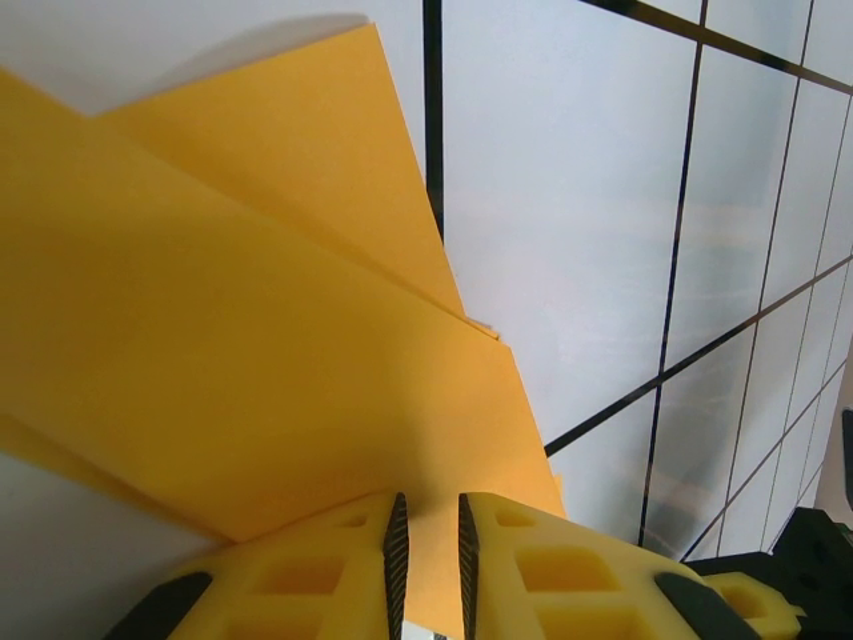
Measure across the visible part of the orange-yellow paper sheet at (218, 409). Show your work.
Real span ≈ 3.8 cm
Opposite edges: (166, 508), (308, 241)
Span in the image = √((308 − 166)² + (508 − 241)²) = 302 px
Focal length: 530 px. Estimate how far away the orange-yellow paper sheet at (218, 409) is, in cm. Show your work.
Distance from the camera = focal length × real span / span in the image = 530 × 3.8 / 302 = 6.7 cm
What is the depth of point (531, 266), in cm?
10.9
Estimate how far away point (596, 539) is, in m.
0.072
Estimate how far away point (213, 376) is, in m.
0.065
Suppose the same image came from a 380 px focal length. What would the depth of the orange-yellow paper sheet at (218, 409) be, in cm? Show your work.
Distance from the camera = focal length × real span / span in the image = 380 × 3.8 / 302 = 4.8 cm
